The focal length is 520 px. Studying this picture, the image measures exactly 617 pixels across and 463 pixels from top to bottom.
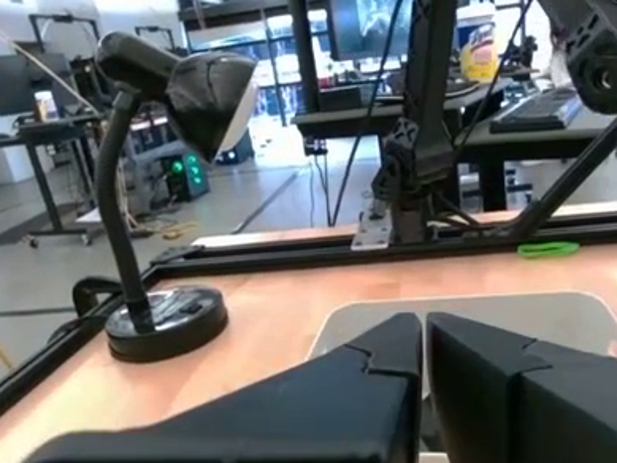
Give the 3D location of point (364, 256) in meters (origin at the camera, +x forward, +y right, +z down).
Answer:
(0.685, 0.076, 0.033)

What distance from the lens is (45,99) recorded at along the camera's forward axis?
13.460 feet

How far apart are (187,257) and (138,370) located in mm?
283

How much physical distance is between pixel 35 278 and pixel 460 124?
3.36 m

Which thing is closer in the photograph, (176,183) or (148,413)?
(148,413)

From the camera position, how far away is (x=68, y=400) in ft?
1.64

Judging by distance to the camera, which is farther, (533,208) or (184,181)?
(184,181)

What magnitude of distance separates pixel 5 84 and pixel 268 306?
164.58 inches

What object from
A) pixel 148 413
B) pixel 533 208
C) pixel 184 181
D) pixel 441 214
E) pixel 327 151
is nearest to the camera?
pixel 148 413

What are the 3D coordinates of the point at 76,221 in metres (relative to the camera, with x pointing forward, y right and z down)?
(4.235, -1.787, -0.078)

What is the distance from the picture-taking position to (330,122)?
1.28 m

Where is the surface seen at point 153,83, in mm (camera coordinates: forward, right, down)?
(561, -160, -155)

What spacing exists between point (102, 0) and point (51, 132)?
5.927 feet

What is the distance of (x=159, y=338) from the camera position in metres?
0.54

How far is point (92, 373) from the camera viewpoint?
537 millimetres

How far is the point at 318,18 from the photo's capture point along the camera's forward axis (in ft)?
4.29

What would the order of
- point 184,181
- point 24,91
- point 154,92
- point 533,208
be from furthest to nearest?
point 184,181
point 24,91
point 533,208
point 154,92

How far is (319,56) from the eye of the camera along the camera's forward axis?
1347 mm

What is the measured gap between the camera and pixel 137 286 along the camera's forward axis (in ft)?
1.94

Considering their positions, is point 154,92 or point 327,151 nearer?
point 154,92

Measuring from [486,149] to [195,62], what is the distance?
724 mm

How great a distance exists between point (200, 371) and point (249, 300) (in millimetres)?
153

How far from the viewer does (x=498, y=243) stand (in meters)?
0.65
